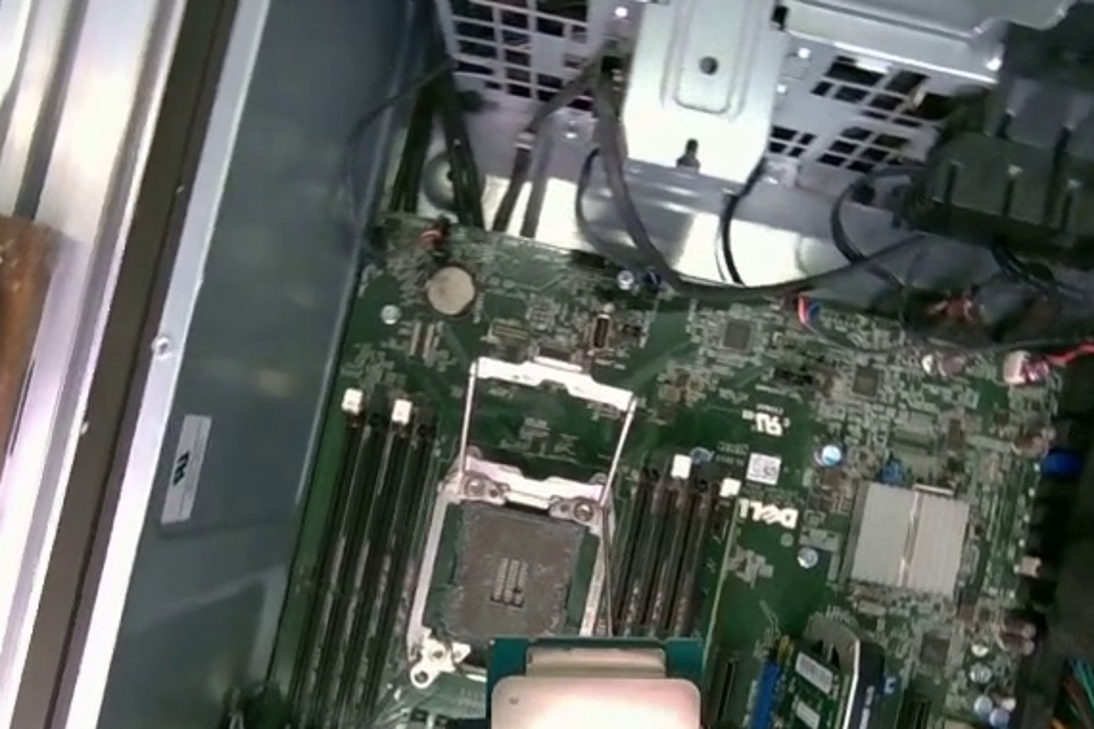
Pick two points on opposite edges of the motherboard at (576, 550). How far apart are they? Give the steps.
Real span ≈ 30.7 cm
Endpoints: (308, 498), (1028, 639)
Span in pixels = √((1028 − 308)² + (639 − 498)²) = 734 px
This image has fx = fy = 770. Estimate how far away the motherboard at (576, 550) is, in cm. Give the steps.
Depth = focal length × real span / span in pixels = 770 × 30.7 / 734 = 32.2 cm
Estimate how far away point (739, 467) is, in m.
0.323
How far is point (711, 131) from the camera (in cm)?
24.4
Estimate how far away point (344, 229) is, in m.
0.299
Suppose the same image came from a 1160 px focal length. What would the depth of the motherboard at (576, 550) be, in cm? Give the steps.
Depth = focal length × real span / span in pixels = 1160 × 30.7 / 734 = 48.5 cm
